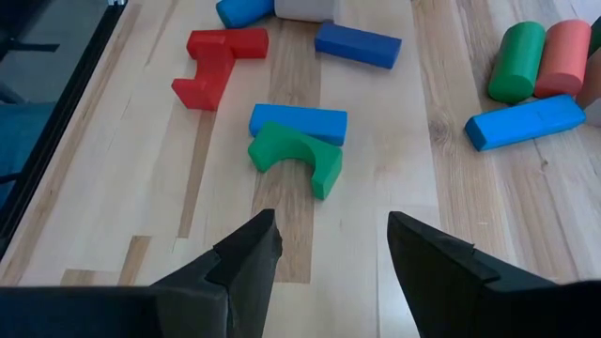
**Tell me how long the blue bar near (508, 126) is, end to end.**
Roughly 3.1 inches at its longest.

**Before I do anything, I need to know how wide the blue bar near (508, 126) is.**
Close to 1.0 inches.

**In the actual world, the blue bar near (508, 126) is how far from the orange-red block near (560, 80)?**
About 2.1 inches apart.

